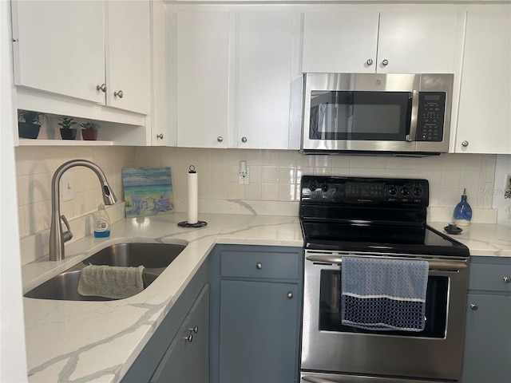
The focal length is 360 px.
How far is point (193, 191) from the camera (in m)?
2.012
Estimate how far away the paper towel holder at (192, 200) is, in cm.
202.5
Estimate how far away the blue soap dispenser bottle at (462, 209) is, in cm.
218.6
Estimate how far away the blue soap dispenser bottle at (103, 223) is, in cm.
176.3
